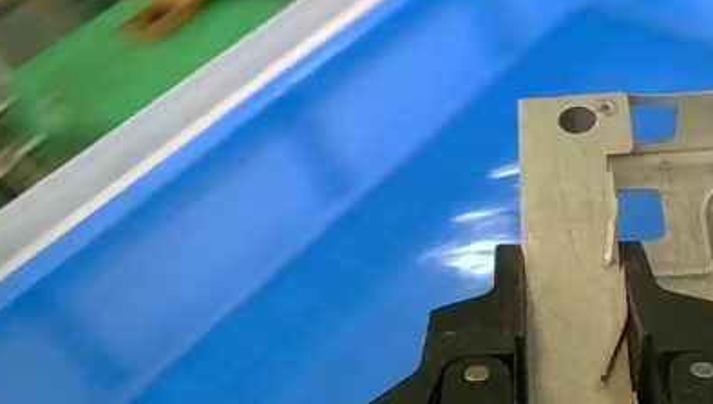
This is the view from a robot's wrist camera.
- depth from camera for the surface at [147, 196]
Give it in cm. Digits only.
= 30.0
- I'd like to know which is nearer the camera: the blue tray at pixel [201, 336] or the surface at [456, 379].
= surface at [456, 379]
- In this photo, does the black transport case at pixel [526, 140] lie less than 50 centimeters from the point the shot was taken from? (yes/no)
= Not in frame.
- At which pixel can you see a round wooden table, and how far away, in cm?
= Not visible.
